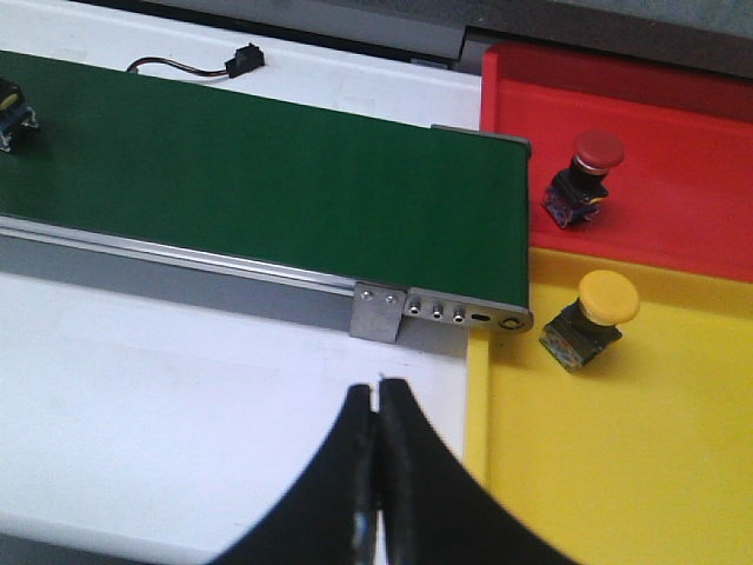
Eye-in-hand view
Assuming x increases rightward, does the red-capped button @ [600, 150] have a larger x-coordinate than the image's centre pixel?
yes
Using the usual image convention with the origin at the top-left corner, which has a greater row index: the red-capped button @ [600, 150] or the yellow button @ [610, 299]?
the yellow button
